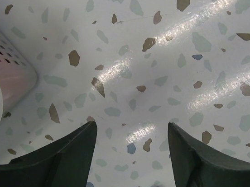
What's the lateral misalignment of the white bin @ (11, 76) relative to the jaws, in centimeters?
11.2 cm left
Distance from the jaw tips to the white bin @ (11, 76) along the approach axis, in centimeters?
approx. 4.2 cm
